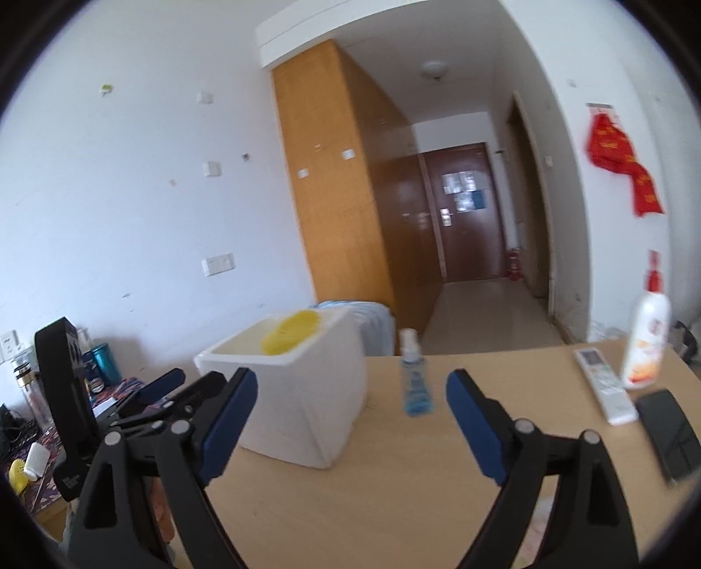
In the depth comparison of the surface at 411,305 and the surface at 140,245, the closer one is the surface at 140,245.
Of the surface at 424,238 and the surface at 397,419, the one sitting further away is the surface at 424,238.
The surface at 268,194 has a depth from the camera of 1.576 m.
